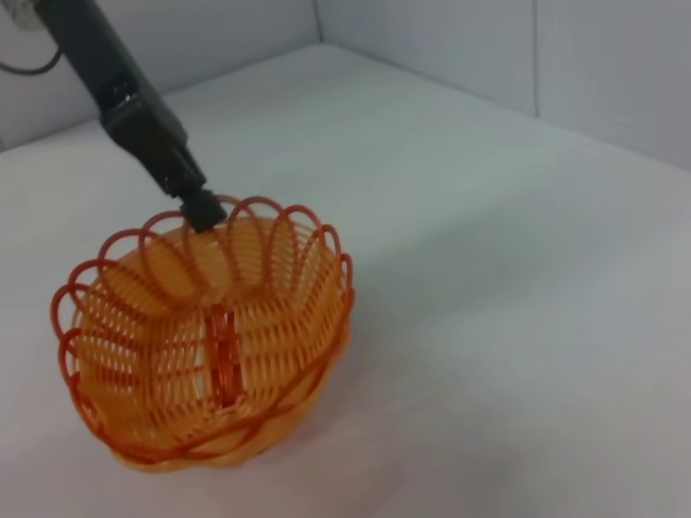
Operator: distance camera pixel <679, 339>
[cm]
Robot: 38 cm
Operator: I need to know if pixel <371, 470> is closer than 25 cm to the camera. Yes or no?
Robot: no
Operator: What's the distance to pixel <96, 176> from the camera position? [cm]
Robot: 69 cm
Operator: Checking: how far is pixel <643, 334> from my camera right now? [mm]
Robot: 387 mm
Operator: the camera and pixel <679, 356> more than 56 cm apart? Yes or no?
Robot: no
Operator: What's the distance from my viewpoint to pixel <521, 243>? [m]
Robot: 0.47 m
